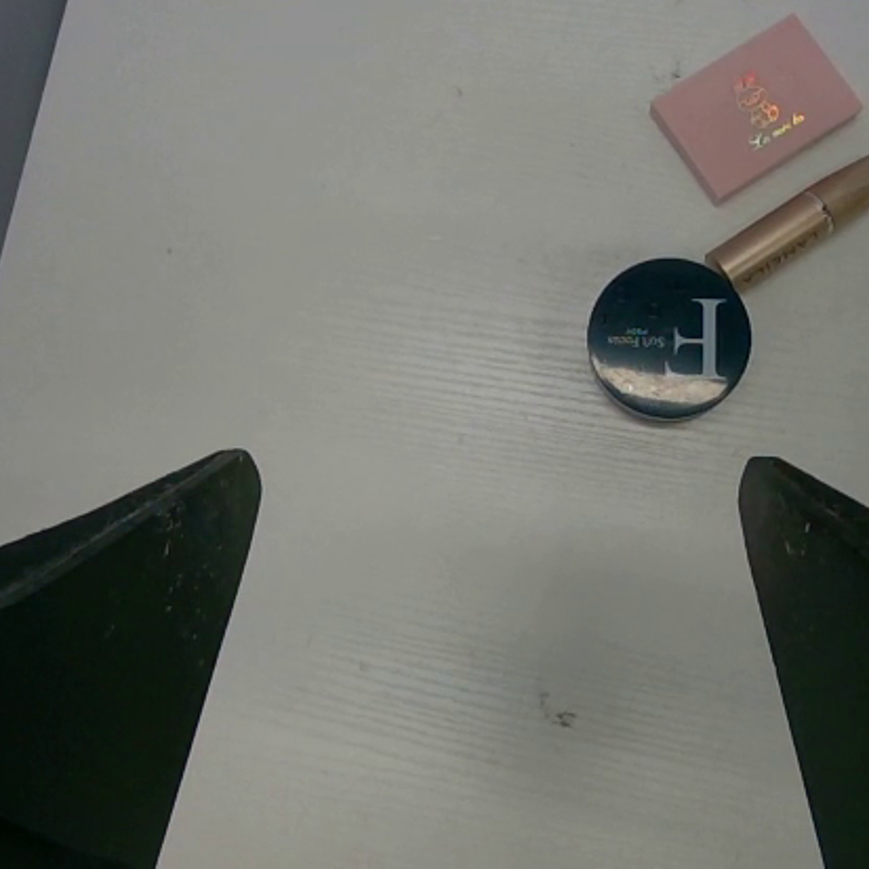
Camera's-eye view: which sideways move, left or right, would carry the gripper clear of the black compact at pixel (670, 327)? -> Left
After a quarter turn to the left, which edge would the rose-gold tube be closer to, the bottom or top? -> Top
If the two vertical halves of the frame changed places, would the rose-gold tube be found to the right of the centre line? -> No
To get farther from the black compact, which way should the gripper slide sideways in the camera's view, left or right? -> Left
